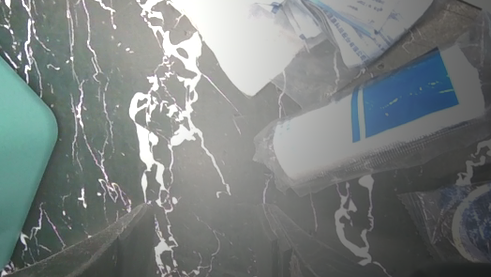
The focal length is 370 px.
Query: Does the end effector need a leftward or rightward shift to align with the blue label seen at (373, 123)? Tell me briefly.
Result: That's right.
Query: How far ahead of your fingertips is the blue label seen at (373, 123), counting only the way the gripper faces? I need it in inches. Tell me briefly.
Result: I'd say 1.0in.
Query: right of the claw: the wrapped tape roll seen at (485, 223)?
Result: yes
